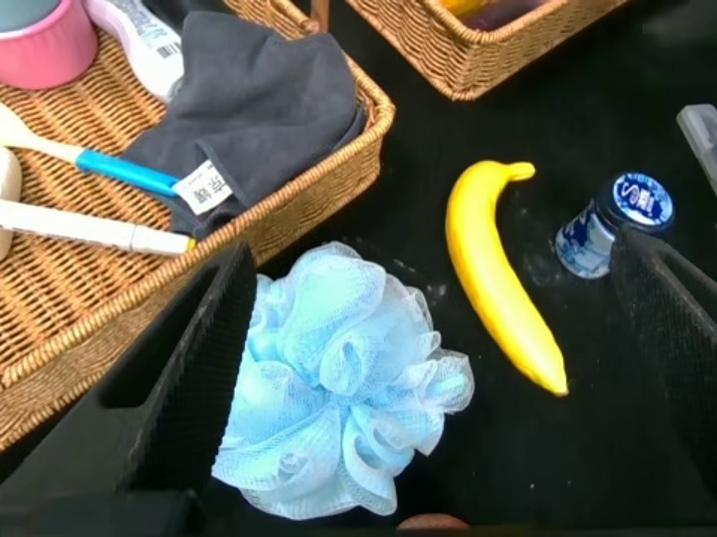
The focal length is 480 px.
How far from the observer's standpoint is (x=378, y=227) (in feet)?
1.198

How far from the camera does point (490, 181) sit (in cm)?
36.0

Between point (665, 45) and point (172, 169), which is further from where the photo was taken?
point (665, 45)

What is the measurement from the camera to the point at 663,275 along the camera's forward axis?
0.302ft

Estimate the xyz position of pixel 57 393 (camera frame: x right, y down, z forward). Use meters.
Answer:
(-0.170, 0.071, 0.285)

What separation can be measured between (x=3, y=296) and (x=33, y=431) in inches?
3.46

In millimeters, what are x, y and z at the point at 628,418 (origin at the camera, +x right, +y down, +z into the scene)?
(188, 105, 321)

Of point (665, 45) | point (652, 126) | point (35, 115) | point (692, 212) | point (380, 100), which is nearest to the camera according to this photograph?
point (380, 100)

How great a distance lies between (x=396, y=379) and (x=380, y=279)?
0.160 ft

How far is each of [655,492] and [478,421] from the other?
4.95 inches

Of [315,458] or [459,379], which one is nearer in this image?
[315,458]

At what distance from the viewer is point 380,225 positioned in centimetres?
36.6

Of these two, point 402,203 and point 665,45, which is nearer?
point 402,203

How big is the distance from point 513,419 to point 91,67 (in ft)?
1.345

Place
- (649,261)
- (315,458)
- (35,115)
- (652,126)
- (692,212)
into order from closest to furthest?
(649,261)
(315,458)
(35,115)
(692,212)
(652,126)

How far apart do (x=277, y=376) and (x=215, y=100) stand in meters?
0.212

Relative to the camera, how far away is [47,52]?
347 mm

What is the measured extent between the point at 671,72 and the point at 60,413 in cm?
59.3

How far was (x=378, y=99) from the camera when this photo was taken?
0.327m

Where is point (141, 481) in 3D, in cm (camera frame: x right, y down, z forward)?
(-3.0, 3.0, 6.9)

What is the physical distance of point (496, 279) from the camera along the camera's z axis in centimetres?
32.4

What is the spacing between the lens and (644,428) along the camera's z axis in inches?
12.57

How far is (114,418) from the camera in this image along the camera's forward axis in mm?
75
